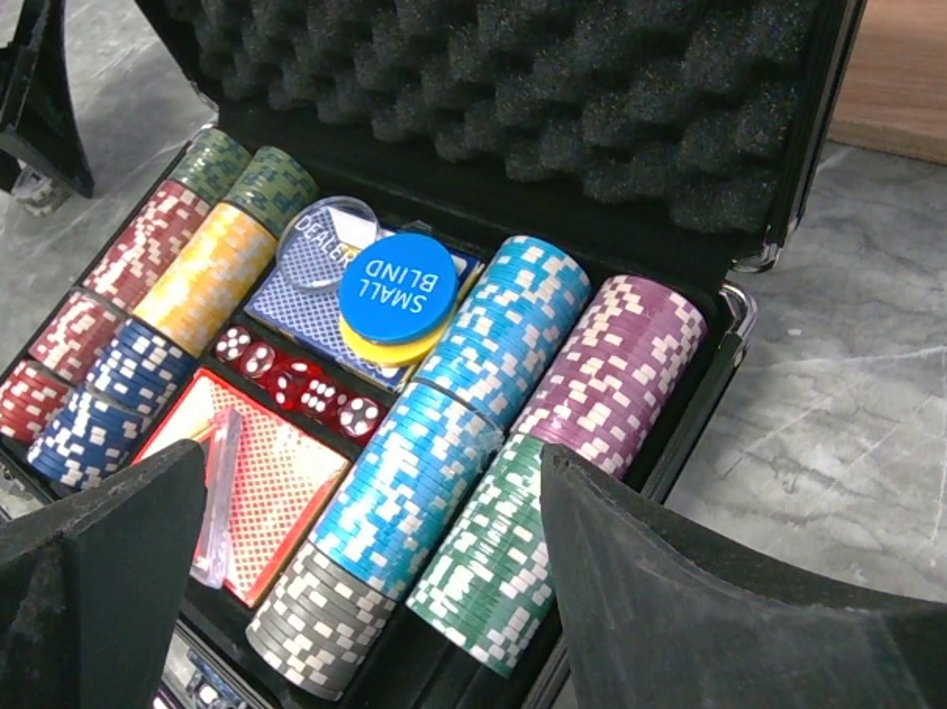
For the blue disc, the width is 0.048m.
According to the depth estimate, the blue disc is 0.274m from the camera.
